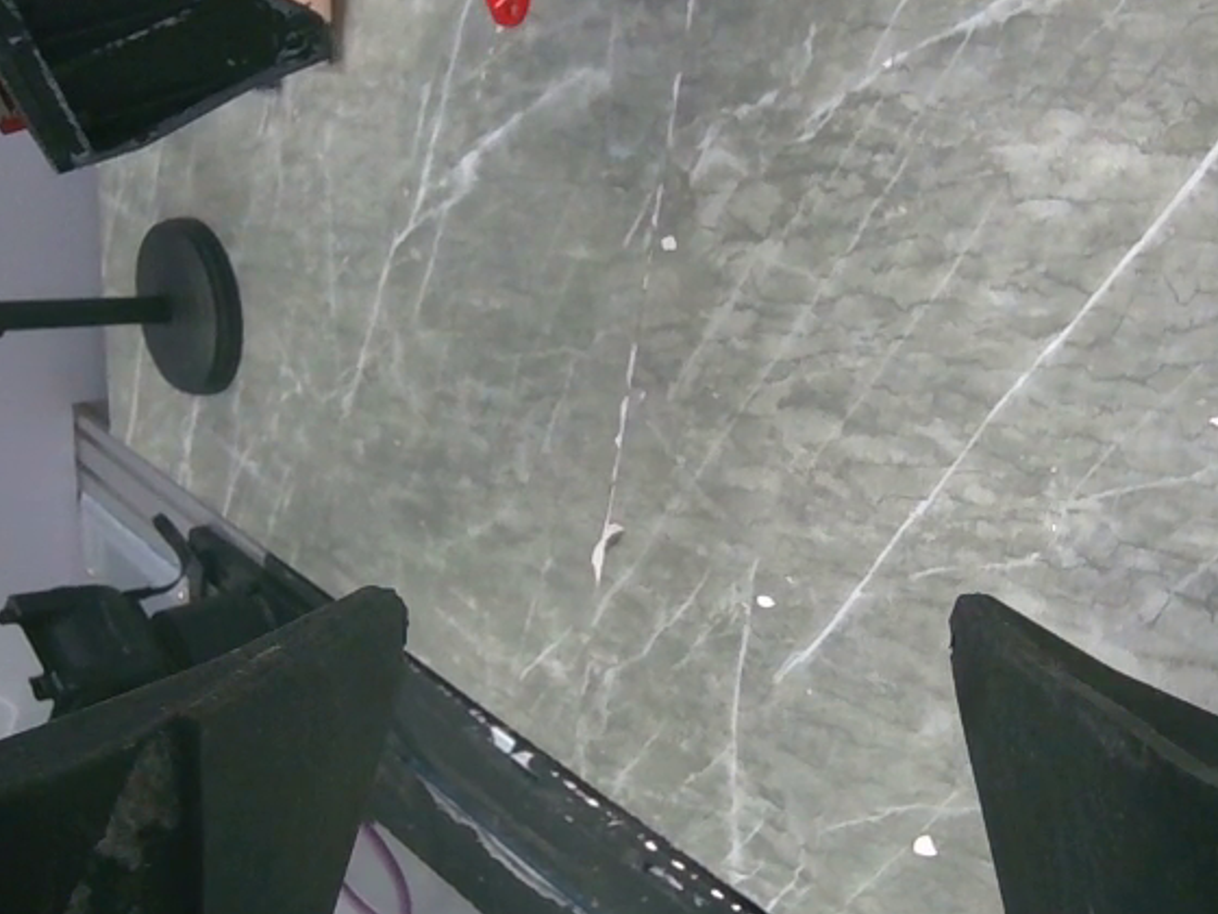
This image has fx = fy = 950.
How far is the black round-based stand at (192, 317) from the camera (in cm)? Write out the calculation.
Physical span ≈ 10.7 cm
Edges: (175, 218), (205, 394)
Apparent span = sqrt((205 - 175)^2 + (394 - 218)^2) = 179 px
Distance from the camera = focal length * physical span / apparent span = 950 * 10.7 / 179 = 56.8 cm
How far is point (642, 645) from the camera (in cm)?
41.3
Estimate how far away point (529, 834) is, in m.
0.49
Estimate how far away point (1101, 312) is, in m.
0.28
